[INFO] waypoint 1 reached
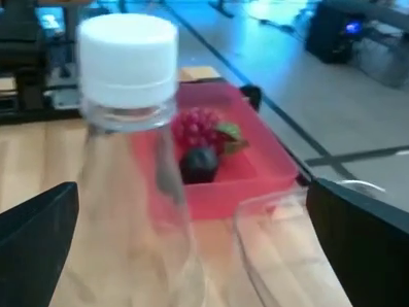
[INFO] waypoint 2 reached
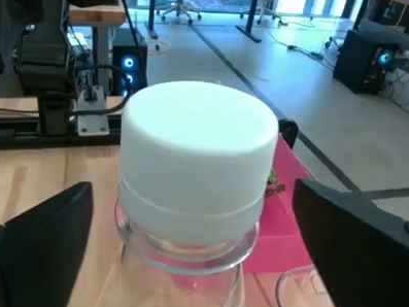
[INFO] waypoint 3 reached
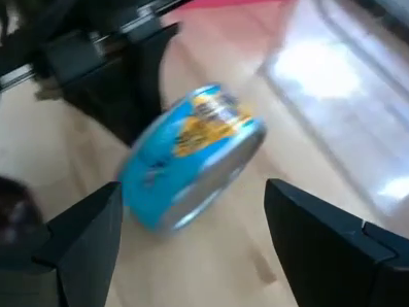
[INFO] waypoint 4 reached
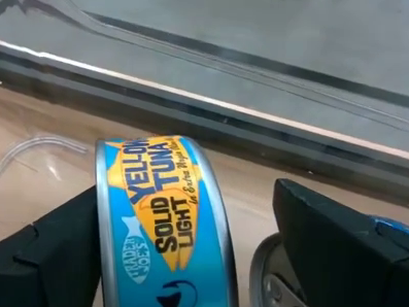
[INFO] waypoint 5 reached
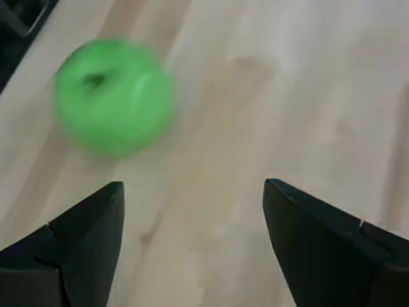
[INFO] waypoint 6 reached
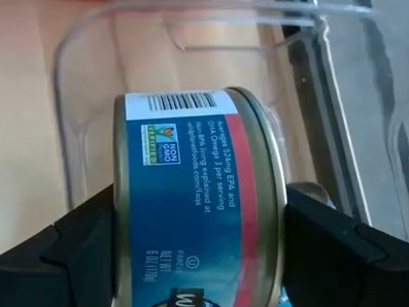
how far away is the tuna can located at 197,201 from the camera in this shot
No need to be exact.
about 3 inches

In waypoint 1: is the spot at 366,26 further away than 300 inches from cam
no

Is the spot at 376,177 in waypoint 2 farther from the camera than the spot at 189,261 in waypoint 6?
yes

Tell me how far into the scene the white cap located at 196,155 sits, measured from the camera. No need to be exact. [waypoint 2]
about 2 inches

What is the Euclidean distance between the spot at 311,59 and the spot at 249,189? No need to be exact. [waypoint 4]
about 63 inches

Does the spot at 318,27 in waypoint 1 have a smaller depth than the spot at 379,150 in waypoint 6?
no

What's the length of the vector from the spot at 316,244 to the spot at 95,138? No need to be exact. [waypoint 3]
about 7 inches

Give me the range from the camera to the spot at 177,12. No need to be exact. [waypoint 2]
about 182 inches

